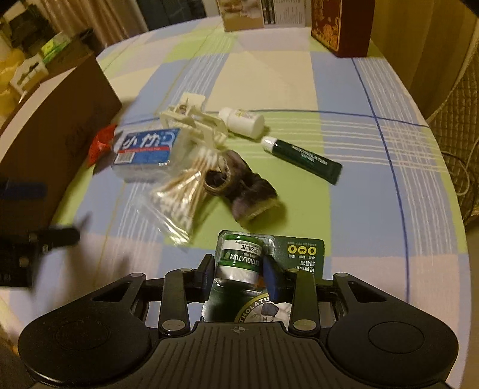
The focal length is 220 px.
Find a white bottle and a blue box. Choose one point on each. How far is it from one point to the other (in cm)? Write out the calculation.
White bottle: pixel (242, 121), depth ≈ 22.4 cm
Blue box: pixel (147, 149), depth ≈ 22.1 cm
Difference in the image plane ≈ 10.6 cm
Depth difference = 22.4 - 22.1 = 0.3 cm
Total distance = √(difference in the image plane² + depth difference²) = √(10.6² + 0.3²) = 10.6 cm
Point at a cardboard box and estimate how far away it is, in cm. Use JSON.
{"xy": [60, 113], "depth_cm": 21.6}
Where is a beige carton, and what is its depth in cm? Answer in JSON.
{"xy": [242, 15], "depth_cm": 35.1}
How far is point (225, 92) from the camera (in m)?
0.29
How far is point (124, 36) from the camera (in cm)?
110.5
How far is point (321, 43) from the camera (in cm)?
31.9
